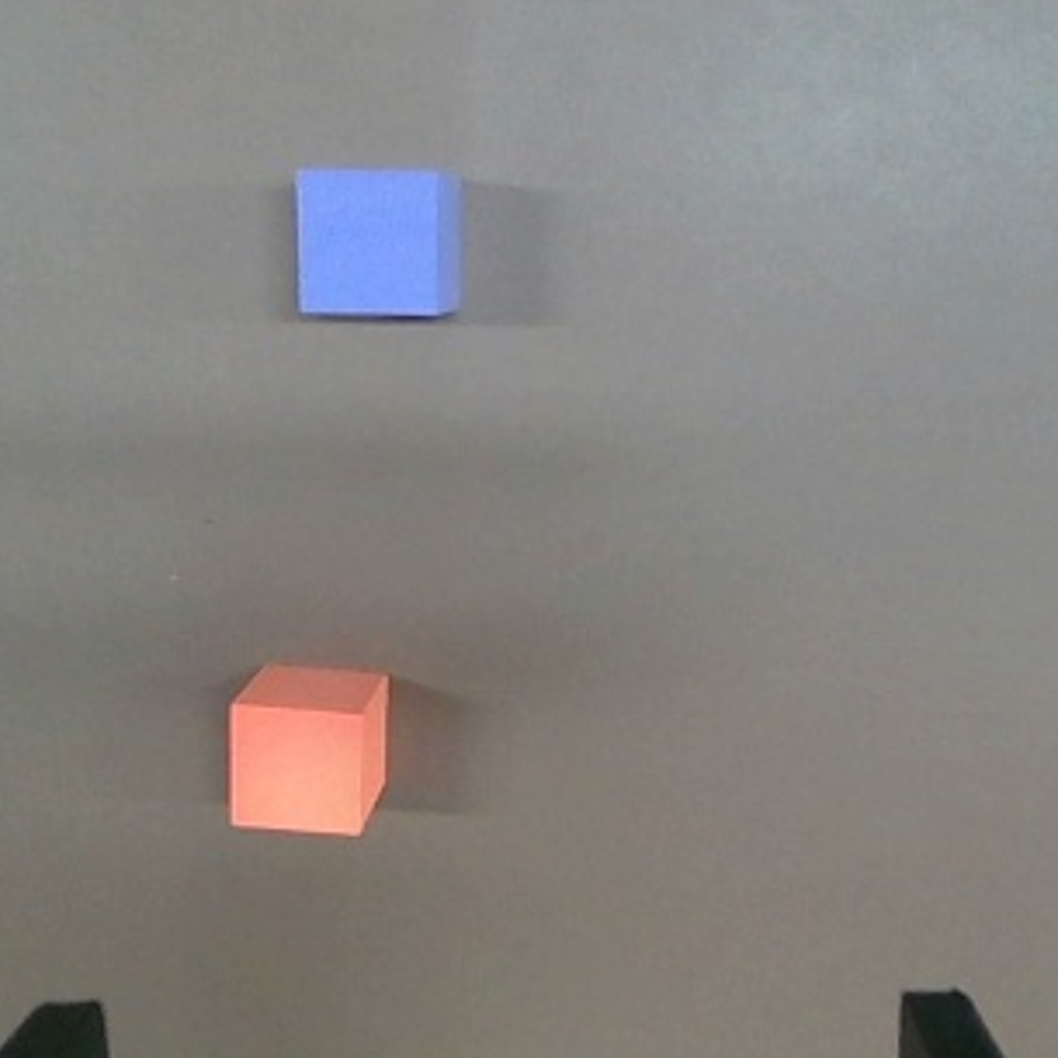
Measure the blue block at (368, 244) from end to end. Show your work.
Physical size: about 6.7 cm
Endpoints: (300, 244), (459, 244)
Apparent size = 459 - 300 = 159 px
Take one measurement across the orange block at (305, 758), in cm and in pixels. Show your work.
Physical size: about 7.5 cm
Endpoints: (300, 831), (312, 672)
Apparent size = sqrt((312 - 300)^2 + (831 - 672)^2) = 159 px
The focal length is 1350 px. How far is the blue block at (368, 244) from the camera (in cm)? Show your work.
Depth = focal length * physical size / apparent size = 1350 * 6.7 / 159 = 56.9 cm
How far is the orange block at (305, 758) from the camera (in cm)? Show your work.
Depth = focal length * physical size / apparent size = 1350 * 7.5 / 159 = 63.7 cm
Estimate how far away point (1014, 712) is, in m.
0.647
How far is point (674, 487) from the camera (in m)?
0.635
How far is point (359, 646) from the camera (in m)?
0.664
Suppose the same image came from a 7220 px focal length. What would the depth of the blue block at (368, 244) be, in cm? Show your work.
Depth = focal length * physical size / apparent size = 7220 * 6.7 / 159 = 304.2 cm
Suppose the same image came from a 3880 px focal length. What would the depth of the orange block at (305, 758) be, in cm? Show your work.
Depth = focal length * physical size / apparent size = 3880 * 7.5 / 159 = 183.0 cm
